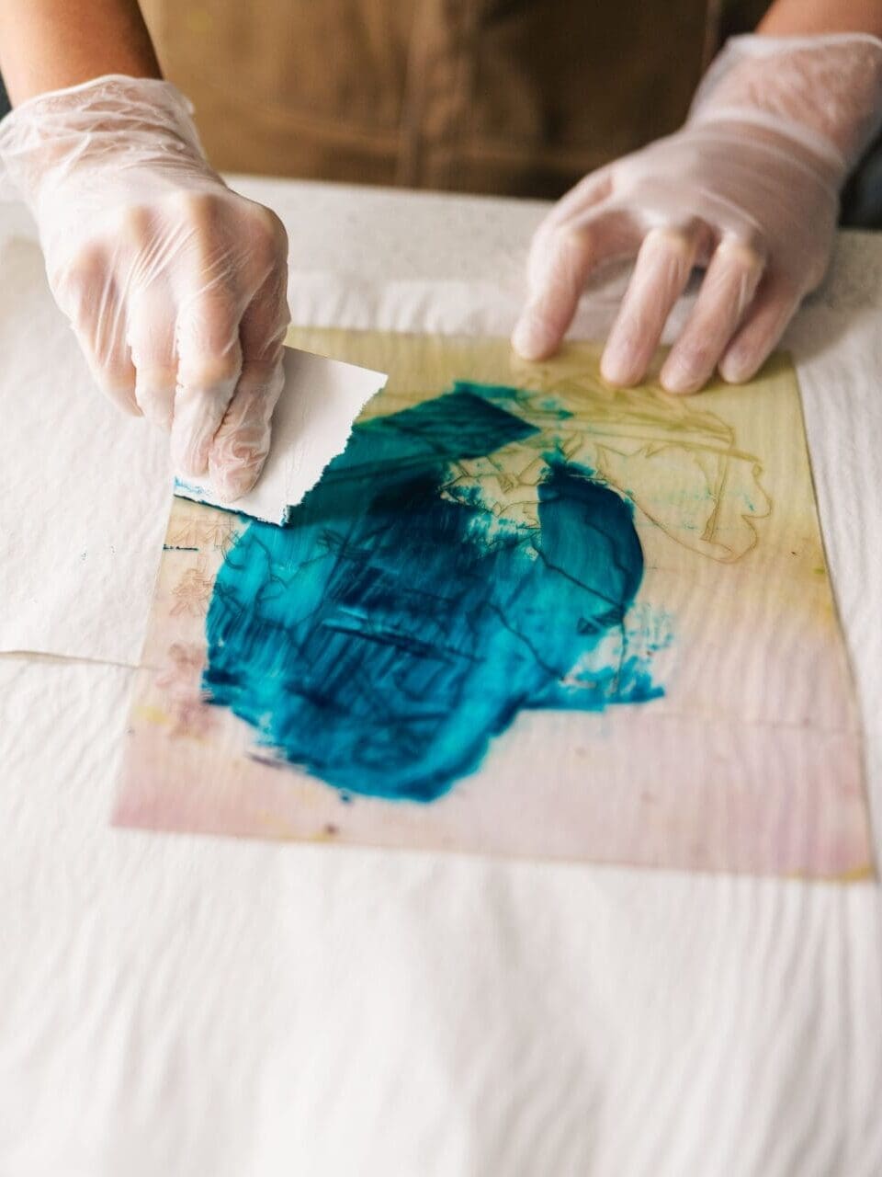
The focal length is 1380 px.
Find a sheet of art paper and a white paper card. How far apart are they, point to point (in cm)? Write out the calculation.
Sheet of art paper: at (515, 631), depth ~ 51.5 cm
White paper card: at (301, 432), depth ~ 53.8 cm
Offset in the image plane ~ 11.2 cm
Depth offset = 53.8 - 51.5 = 2.3 cm
Distance = sqrt(offset in the image plane**2 + depth offset**2) = sqrt(11.2**2 + 2.3**2) = 11.4 cm
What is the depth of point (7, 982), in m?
0.44
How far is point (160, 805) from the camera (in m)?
0.47
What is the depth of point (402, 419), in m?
0.58
